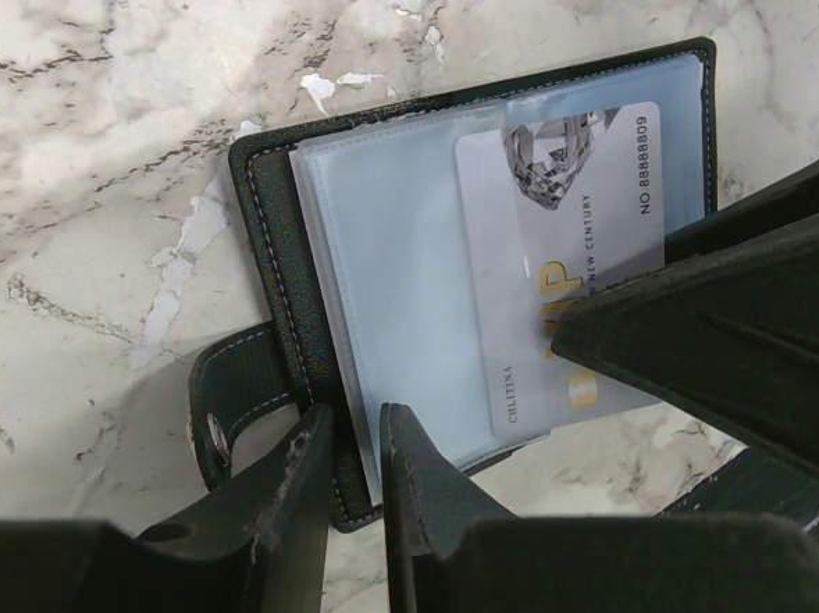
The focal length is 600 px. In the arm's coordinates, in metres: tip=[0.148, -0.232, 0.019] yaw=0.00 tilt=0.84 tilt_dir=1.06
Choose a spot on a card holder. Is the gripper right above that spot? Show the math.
Card holder: at (267, 369)
Going straight down, the gripper lands at: (358, 415)
Gap right in the picture: about -0.021 m
Gap up in the picture: about 0.013 m
Picture right, in the arm's axes = (cos(yaw), sin(yaw)) = (cos(0.00), sin(0.00)) = (1.000, 0.000)
Picture up, in the arm's axes = (-sin(yaw), cos(yaw)) = (0.000, 1.000)
Move = gap right * picture right + gap up * picture up = -0.021 * (1.000, 0.000) + 0.013 * (0.000, 1.000) = (-0.021, 0.013) m
Target = tip + move = (0.148, -0.232) + (-0.021, 0.013) = (0.127, -0.219) m
Length of the move = sqrt((-0.021)^2 + 0.013^2) = 0.025 m
Lined up (within 0.02 m)? 0.025 >= 0.02, so no
